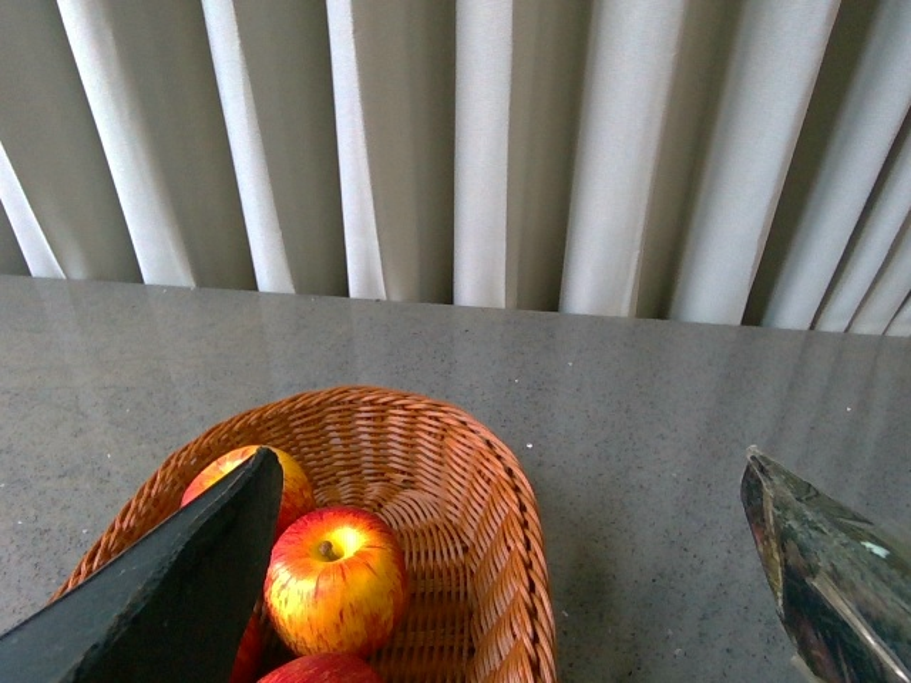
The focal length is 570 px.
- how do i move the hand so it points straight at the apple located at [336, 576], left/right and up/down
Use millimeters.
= 64 left, 155 down
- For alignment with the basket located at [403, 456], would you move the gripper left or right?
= left
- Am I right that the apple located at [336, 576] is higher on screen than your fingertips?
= no
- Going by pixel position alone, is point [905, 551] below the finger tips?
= yes
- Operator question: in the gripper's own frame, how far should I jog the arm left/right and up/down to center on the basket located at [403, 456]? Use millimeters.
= 45 left, 202 down
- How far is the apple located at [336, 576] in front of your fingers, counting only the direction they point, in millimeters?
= 98
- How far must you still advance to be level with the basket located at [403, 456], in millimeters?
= 239
